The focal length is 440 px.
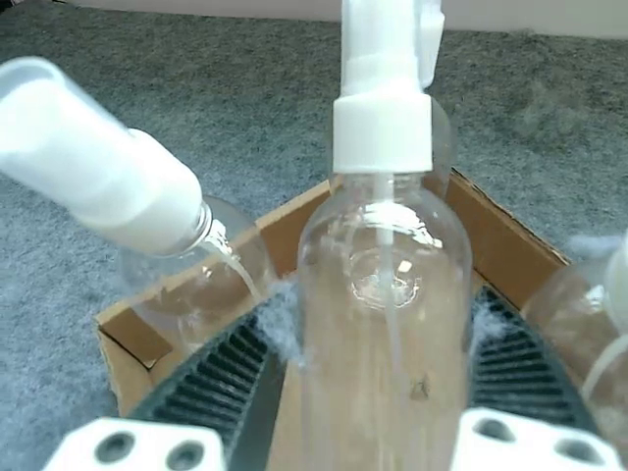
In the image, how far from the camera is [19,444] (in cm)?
18.4

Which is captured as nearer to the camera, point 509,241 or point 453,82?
point 509,241

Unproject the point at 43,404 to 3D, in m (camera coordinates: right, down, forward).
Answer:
(-0.117, 0.074, 0.192)

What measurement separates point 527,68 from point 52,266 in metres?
0.304

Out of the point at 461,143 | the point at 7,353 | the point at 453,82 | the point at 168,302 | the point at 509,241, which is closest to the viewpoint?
the point at 168,302

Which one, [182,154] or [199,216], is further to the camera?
[182,154]

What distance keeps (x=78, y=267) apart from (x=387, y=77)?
200mm

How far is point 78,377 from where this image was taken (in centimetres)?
19.8

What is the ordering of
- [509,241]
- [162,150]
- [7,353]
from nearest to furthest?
[162,150] → [509,241] → [7,353]

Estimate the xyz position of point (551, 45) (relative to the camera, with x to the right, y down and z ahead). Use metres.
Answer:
(0.157, -0.124, 0.293)

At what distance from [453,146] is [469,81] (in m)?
0.059

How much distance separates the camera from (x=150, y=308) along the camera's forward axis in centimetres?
11.9

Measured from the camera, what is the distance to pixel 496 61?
0.290 meters

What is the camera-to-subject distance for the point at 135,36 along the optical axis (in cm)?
35.9

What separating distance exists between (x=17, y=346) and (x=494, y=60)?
0.318m

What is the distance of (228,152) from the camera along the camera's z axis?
270 mm

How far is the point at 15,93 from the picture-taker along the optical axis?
71 mm

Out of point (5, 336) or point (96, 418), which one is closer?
point (96, 418)

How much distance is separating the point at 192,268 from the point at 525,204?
0.178 metres

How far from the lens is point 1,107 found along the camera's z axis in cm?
7.0

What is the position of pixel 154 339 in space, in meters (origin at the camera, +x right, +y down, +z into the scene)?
(-0.067, 0.044, 0.187)

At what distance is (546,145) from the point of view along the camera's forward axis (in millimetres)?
244
